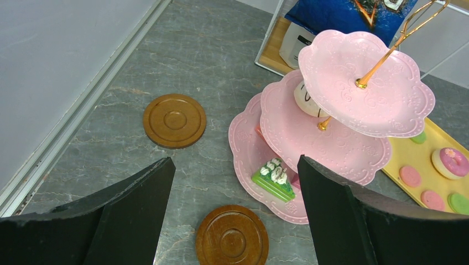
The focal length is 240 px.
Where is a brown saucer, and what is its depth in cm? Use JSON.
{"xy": [233, 237], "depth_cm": 35.3}
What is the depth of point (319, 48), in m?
0.286
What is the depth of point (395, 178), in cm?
46.3
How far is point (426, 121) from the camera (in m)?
0.566
